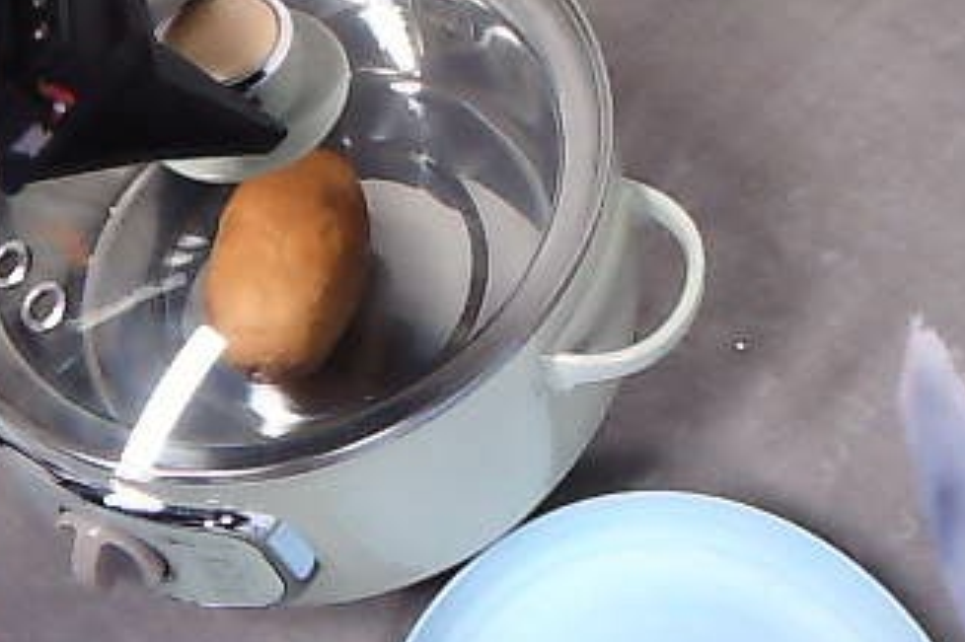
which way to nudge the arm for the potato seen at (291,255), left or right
Left
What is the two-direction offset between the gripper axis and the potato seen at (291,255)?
0.06 m to the left and 0.14 m down
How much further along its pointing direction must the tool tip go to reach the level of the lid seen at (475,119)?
0.38 m
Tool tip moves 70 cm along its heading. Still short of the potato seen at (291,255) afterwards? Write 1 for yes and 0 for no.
0
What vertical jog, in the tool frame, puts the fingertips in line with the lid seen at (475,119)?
0.12 m down
